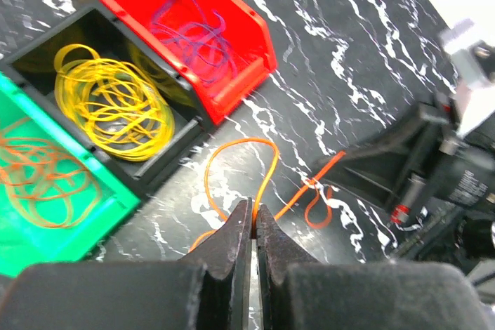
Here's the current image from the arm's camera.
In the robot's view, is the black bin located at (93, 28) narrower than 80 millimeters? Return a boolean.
false

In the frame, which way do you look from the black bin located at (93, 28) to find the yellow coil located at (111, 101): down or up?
down

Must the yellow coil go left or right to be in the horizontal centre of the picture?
right

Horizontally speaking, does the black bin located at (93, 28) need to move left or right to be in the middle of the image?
right

